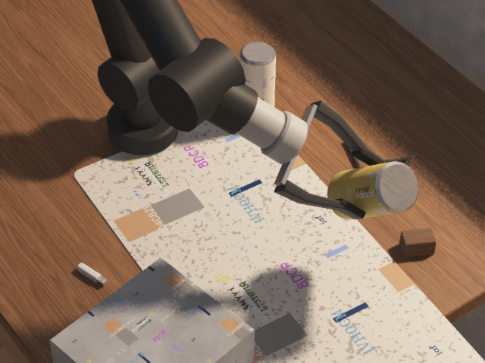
**Question:** Would point x=256, y=47 be farther from the viewpoint than the can at x=376, y=189?
**Answer:** Yes.

**Question:** Would point x=239, y=327 be farther from the viewpoint than point x=433, y=152?
**Answer:** No.

**Question:** At what distance from the camera does the block at x=417, y=242 appear?
**Answer:** Around 1.83 meters.

**Question:** Estimate the distance from the camera to the plug at x=91, y=274.
**Answer:** Around 1.81 meters.

